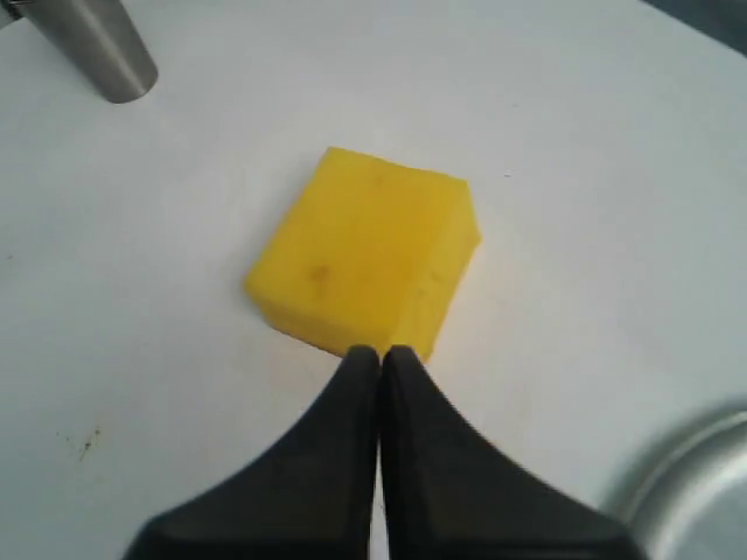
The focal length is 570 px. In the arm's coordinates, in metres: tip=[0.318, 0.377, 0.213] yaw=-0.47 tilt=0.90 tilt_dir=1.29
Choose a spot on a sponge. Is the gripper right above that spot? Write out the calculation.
Sponge: at (362, 252)
Going straight down, the gripper lands at: (458, 523)
Error right in the image ≈ -0.042 m
Error up in the image ≈ 0.138 m
Image right, in the arm's axes = (cos(yaw), sin(yaw)) = (cos(-0.47), sin(-0.47)) = (0.892, -0.453)
Image up, in the arm's axes = (-sin(yaw), cos(yaw)) = (0.453, 0.892)
Move = error right × image right + error up × image up = -0.042 × (0.892, -0.453) + 0.138 × (0.453, 0.892) = (0.025, 0.142) m
Target = tip + move = (0.318, 0.377) + (0.025, 0.142) = (0.343, 0.519) m
Length of the move = √(0.025² + 0.142²) = 0.144 m
Lined up (within 0.02 m)? 0.144 ≥ 0.02, so no
